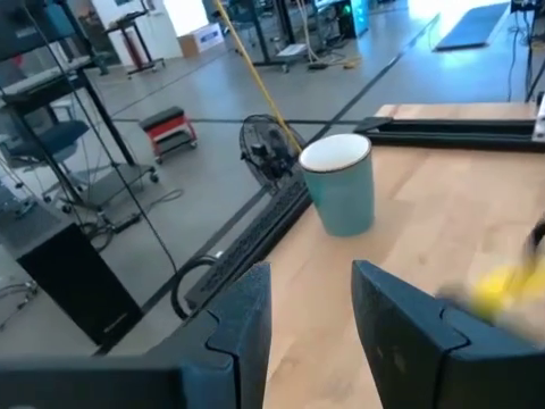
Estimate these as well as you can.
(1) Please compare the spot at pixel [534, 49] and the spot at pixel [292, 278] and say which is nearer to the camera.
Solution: The spot at pixel [292, 278].
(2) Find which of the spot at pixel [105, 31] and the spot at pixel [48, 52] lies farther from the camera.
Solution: The spot at pixel [105, 31].
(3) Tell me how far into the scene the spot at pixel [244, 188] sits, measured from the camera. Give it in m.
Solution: About 2.44 m.
